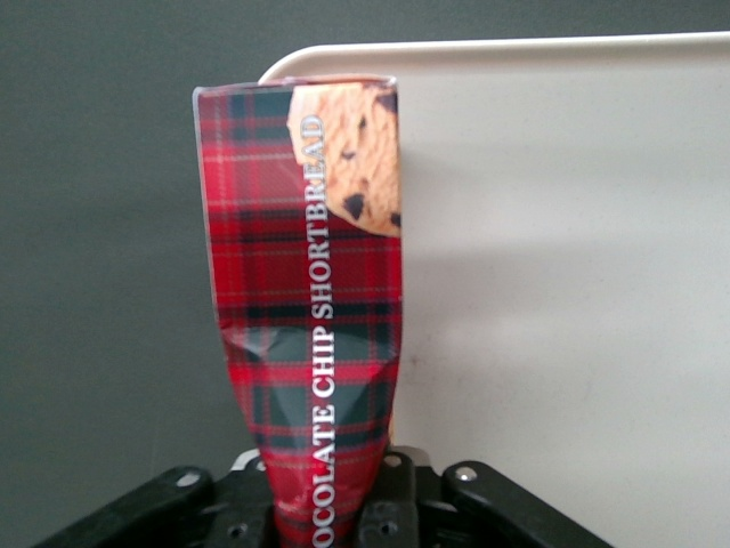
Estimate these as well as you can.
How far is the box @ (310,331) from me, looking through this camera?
8.9 centimeters.
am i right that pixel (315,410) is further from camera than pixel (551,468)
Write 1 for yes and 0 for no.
0
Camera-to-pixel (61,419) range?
21.4 centimeters.
